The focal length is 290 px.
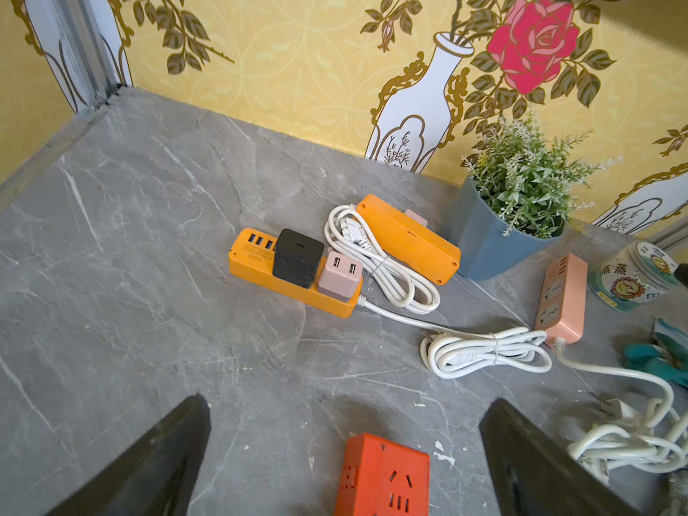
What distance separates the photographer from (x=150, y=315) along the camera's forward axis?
29.8 cm

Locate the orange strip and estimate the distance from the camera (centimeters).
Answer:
[249,263], 32.8 centimeters

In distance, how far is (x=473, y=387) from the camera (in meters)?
0.356

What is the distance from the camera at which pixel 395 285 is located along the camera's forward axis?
37.5 centimetres

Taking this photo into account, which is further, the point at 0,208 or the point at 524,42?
the point at 524,42

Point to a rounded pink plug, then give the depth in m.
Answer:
(339, 278), 0.301 m

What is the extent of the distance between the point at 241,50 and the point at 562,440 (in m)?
0.665

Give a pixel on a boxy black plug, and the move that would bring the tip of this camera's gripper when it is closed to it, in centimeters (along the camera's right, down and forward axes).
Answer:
(298, 256), offset (-4.5, -4.9, 19.3)

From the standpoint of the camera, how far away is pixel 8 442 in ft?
0.735

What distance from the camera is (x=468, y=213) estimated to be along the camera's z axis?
378 mm

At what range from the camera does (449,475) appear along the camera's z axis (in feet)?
0.969

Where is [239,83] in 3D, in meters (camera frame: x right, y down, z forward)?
(-0.176, -0.277, 0.478)

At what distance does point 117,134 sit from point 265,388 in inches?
15.84

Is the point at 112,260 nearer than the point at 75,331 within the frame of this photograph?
No

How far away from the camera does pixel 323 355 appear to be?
0.325m

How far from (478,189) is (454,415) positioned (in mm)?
259

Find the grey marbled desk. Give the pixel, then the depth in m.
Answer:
(81, 291), 0.292 m

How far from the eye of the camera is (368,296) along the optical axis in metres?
0.384

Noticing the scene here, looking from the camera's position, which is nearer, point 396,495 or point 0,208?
point 396,495

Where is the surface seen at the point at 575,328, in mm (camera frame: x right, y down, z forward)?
(307, 87, 389)

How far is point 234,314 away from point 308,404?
4.76 inches
